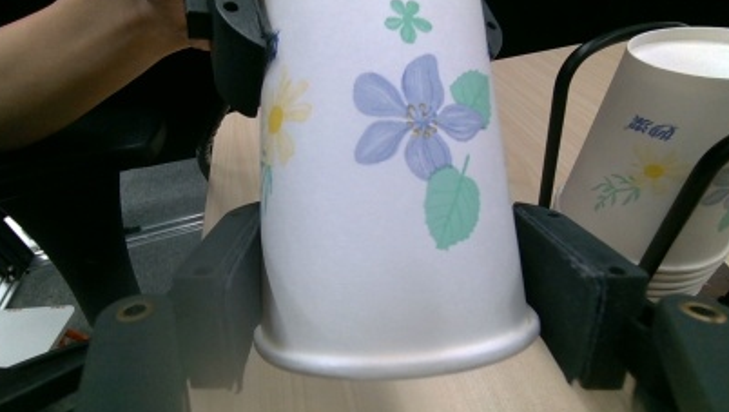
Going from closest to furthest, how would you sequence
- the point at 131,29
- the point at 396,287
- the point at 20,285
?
1. the point at 396,287
2. the point at 131,29
3. the point at 20,285

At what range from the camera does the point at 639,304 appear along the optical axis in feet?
0.208

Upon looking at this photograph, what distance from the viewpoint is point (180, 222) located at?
53.67 inches

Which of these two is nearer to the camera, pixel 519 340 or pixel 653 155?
pixel 519 340

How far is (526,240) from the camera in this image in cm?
7.9

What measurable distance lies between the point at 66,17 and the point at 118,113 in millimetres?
132

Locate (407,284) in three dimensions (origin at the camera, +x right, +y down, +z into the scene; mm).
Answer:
(6, 11, 58)

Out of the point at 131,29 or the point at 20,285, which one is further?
the point at 20,285

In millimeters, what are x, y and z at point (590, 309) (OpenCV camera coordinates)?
(36, 16, 63)

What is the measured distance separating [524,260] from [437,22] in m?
0.048

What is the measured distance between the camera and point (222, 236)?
0.232 ft

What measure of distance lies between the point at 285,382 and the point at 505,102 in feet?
1.127

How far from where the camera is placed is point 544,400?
0.185m

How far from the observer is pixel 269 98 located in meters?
0.071

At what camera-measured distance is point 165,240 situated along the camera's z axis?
1.300m

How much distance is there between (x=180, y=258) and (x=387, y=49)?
4.341 ft

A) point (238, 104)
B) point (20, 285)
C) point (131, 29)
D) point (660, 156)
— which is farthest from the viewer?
point (20, 285)

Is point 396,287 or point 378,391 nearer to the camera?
point 396,287

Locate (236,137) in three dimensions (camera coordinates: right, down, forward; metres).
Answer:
(-0.133, -0.072, 0.407)

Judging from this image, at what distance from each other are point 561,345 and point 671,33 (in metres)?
0.158

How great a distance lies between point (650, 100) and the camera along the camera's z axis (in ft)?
0.468

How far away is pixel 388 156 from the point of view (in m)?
0.060

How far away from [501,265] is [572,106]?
15.62 inches
